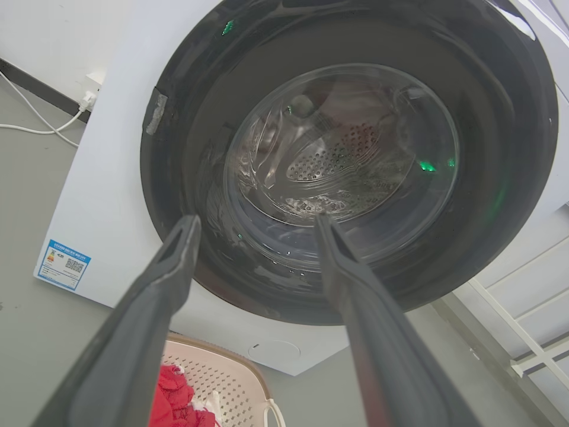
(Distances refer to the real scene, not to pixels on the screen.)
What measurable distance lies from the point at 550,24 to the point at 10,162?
1048 mm

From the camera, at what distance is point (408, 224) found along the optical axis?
0.452m

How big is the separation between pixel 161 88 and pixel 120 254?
300mm

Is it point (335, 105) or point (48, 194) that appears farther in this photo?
point (48, 194)

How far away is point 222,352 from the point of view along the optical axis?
1.652ft

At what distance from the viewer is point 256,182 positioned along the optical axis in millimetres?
434

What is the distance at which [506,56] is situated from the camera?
293 millimetres

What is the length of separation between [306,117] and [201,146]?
0.146 metres

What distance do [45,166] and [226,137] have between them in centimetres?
66.0

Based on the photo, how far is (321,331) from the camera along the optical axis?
60.7cm

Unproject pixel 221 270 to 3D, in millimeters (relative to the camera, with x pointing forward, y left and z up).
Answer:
(447, 97, -89)

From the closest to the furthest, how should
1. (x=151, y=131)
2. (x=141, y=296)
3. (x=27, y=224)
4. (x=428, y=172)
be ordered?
(x=141, y=296), (x=151, y=131), (x=428, y=172), (x=27, y=224)

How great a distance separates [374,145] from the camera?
16.59 inches

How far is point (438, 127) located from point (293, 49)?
200mm

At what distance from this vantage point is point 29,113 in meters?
0.789

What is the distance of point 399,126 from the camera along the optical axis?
0.389 m

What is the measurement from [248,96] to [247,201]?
162 mm

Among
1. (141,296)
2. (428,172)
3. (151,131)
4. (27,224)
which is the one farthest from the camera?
(27,224)

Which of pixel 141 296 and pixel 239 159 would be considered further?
pixel 239 159

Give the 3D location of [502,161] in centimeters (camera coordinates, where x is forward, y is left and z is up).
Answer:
(35.6, -25.9, 6.2)

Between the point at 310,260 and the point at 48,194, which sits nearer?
the point at 310,260

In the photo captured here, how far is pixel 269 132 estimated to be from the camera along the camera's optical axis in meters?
0.391

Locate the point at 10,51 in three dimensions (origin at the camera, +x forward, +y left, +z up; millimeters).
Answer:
(779, 841, 500)
